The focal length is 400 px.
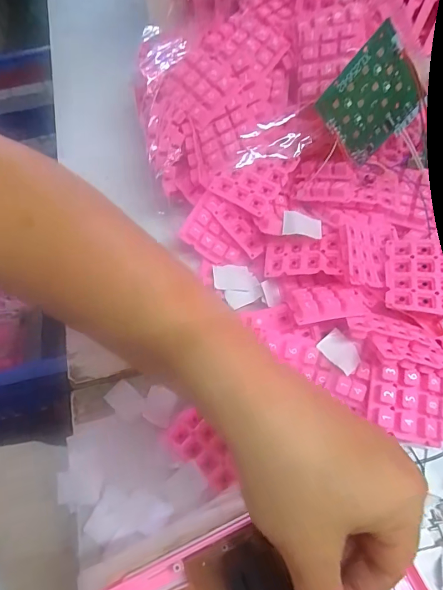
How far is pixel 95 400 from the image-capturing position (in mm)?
311

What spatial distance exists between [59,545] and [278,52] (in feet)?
1.41

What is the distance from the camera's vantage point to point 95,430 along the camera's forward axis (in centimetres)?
29.9

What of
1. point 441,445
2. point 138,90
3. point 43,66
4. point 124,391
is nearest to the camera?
point 441,445

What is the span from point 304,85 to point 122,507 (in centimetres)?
35.2

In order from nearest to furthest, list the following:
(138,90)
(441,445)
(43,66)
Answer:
(441,445)
(138,90)
(43,66)

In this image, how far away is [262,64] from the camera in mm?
341

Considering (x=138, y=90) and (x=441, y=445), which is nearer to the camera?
(x=441, y=445)

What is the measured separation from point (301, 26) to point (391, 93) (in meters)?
0.10

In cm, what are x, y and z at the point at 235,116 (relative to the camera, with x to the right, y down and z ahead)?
(1.1, -14.4, 32.6)

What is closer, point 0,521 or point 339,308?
point 339,308

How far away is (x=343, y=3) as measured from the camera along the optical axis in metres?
0.34

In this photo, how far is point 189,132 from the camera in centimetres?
33.6

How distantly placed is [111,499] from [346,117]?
0.32 meters

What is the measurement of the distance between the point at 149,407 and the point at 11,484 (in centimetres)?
13.9

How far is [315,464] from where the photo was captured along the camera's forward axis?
15.6 centimetres

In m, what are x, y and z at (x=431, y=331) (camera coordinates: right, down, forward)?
(0.149, 0.026, 0.287)

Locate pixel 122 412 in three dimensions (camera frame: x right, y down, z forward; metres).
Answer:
(-0.074, 0.088, 0.303)

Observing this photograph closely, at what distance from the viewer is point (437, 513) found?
262mm

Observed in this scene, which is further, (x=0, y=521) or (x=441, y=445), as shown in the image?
(x=0, y=521)

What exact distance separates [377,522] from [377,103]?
0.894 feet

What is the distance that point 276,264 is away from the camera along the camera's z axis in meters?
0.31

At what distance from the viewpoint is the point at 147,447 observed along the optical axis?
288 millimetres
